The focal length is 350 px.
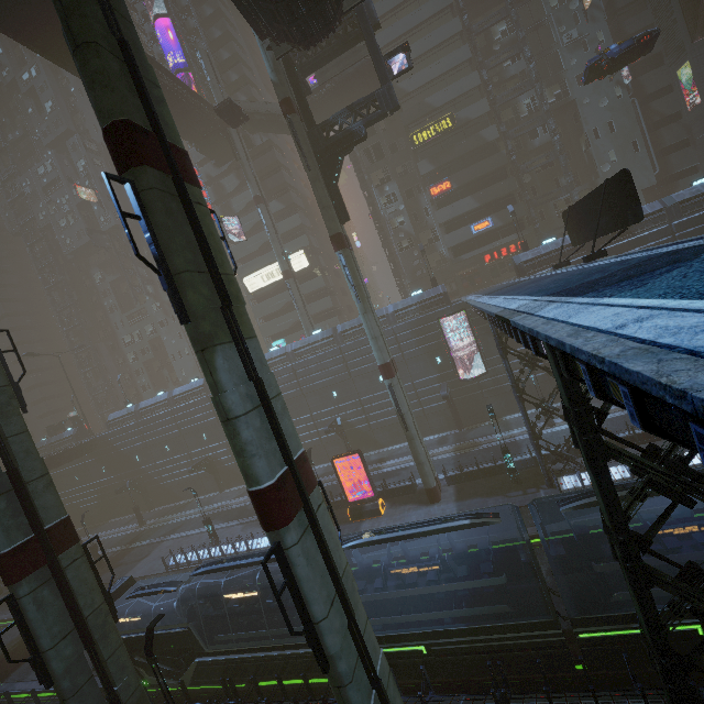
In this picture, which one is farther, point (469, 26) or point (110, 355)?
point (110, 355)

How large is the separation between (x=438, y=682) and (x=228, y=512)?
92.8ft

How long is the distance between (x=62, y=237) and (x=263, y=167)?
38318 millimetres

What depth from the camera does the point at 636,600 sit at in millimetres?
8070

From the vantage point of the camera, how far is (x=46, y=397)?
237 feet

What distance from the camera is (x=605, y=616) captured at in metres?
10.8

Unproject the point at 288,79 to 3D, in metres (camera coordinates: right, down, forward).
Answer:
(-4.19, -18.03, 23.31)

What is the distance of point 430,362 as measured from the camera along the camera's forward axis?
35.2 m

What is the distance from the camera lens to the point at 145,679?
17.4m

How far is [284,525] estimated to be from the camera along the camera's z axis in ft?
27.8

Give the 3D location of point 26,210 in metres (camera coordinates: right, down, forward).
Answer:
(-59.07, -25.69, 63.97)

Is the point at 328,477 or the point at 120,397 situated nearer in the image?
the point at 328,477

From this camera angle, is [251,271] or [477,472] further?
[251,271]

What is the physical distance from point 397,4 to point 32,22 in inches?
1375

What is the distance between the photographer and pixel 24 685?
859 inches

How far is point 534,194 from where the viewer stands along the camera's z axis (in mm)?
41469

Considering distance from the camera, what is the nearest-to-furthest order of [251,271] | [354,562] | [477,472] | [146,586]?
[146,586] → [354,562] → [477,472] → [251,271]

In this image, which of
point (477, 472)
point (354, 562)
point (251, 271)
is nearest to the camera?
point (354, 562)

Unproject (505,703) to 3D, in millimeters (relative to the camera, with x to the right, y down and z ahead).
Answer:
(4945, 11326, 11344)

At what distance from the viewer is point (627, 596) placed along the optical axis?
10734mm

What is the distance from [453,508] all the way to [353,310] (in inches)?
1575

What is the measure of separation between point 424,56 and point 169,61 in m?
34.6

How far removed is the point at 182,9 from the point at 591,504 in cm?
7055
